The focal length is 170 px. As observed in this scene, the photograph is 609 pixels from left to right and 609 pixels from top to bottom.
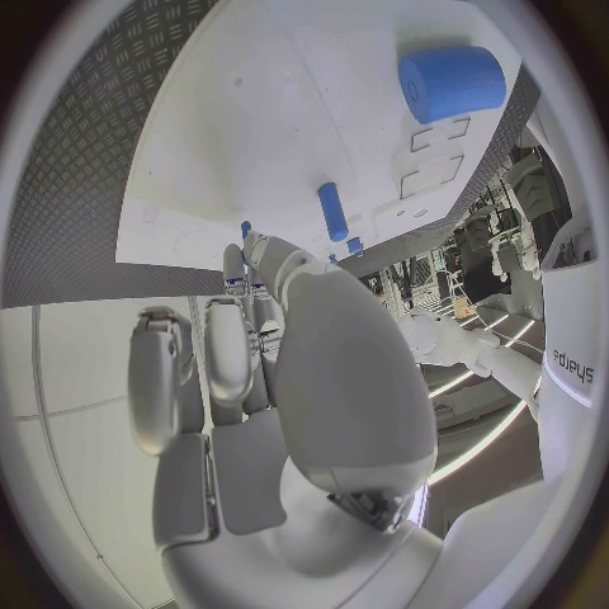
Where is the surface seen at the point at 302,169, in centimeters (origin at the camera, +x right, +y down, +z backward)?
(0.3, -8.4, -11.8)

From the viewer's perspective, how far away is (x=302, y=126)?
0.274 ft

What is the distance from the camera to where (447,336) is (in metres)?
0.317

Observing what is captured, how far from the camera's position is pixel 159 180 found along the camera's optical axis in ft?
0.259

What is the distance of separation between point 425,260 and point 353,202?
8.745 ft

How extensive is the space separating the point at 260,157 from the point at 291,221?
0.090 meters

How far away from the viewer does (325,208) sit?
0.416 feet

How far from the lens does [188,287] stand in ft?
0.925

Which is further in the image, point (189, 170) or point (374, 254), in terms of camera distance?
point (374, 254)

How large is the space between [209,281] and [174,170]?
0.750 ft

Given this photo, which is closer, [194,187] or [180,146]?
[180,146]

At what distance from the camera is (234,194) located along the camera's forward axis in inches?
4.78

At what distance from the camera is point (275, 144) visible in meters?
0.091

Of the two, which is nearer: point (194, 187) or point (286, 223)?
point (194, 187)

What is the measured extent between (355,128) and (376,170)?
5.4 centimetres

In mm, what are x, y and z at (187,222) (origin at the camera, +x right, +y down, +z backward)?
(-103, -60, -131)

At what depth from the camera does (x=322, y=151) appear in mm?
105
